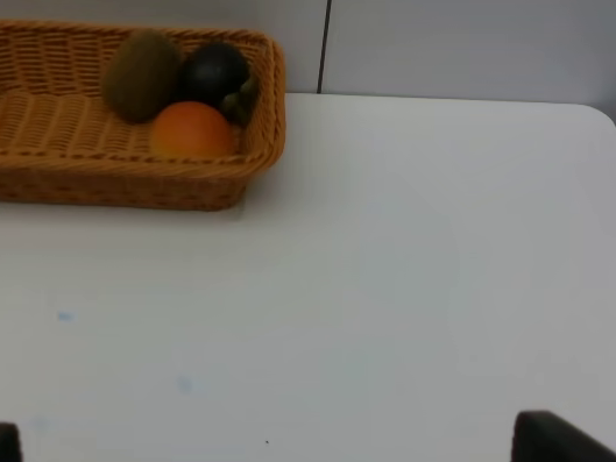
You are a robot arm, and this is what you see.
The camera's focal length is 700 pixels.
depth of the kiwi at 141,78
Options: 1351 millimetres | 317 millimetres | 654 millimetres

654 millimetres

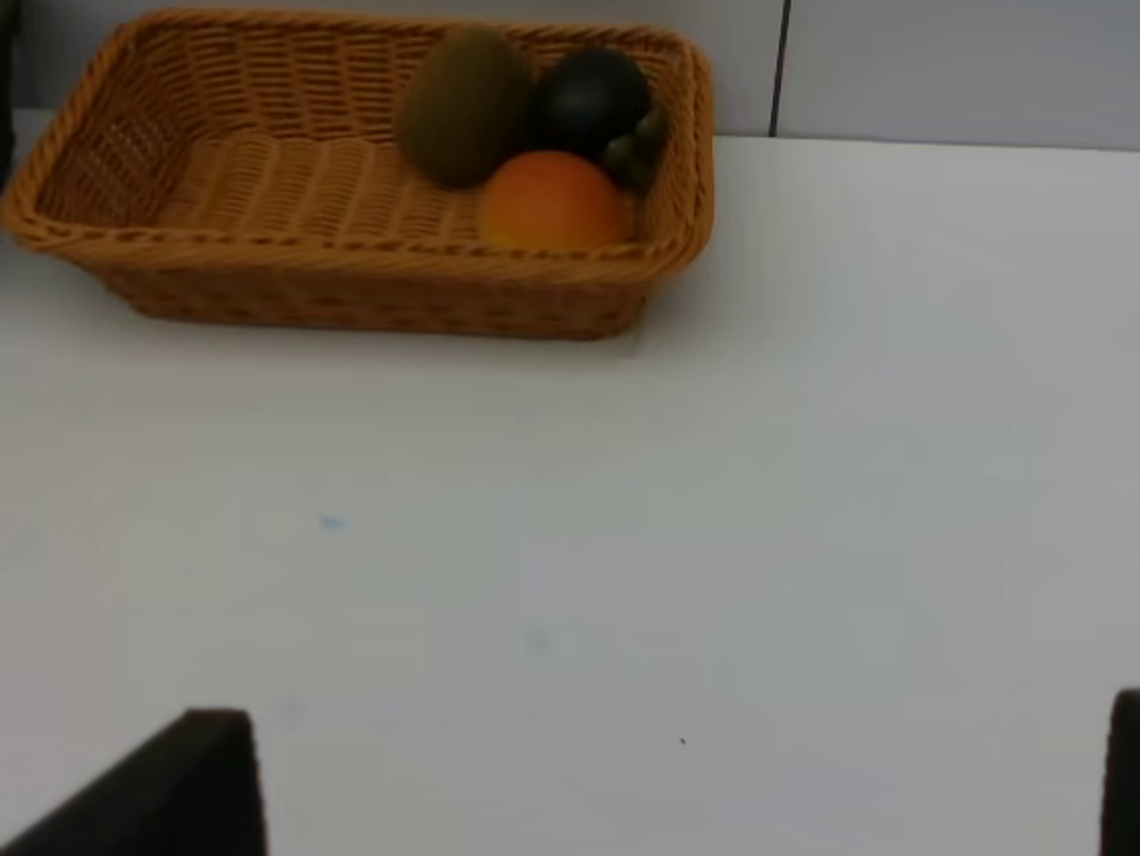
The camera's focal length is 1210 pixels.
depth of the orange basket
Options: 2600 millimetres | 700 millimetres | 1679 millimetres | 1084 millimetres

700 millimetres

